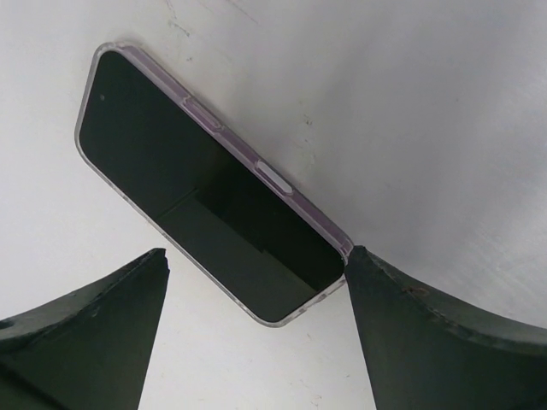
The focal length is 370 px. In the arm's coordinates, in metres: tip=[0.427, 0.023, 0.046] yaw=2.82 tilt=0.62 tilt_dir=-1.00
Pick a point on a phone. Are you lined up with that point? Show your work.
Phone: pixel (227, 209)
Spot straight below the gripper: (287, 222)
Offset right in the picture ≈ -0.032 m
Offset up in the picture ≈ -0.001 m
Picture right, in the arm's axes = (cos(yaw), sin(yaw)) = (cos(2.82), sin(2.82)) = (-0.949, 0.316)
Picture up, in the arm's axes = (-sin(yaw), cos(yaw)) = (-0.316, -0.949)
Move = offset right * picture right + offset up * picture up = -0.032 * (-0.949, 0.316) + (-0.001) * (-0.316, -0.949) = (0.031, -0.009) m
Target = tip + move = (0.427, 0.023) + (0.031, -0.009) = (0.458, 0.014) m
Length of the move = sqrt(0.031^2 + (-0.009)^2) = 0.032 m
Lined up (within 0.02 m)? 0.032 >= 0.02, so no
